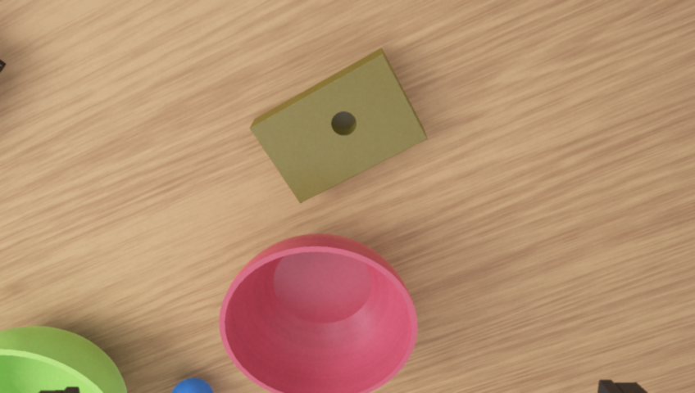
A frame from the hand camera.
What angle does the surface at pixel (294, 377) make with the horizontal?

approximately 74 degrees

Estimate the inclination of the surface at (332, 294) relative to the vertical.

approximately 90 degrees

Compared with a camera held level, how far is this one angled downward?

approximately 64 degrees

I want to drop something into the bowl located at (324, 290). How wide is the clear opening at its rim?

approximately 0.12 metres

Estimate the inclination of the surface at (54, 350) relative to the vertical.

approximately 4 degrees

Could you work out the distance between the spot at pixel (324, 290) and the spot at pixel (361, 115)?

approximately 0.13 metres

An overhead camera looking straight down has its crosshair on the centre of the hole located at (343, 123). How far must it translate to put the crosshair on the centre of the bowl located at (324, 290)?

approximately 0.12 metres

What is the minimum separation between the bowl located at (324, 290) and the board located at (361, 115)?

approximately 0.02 metres

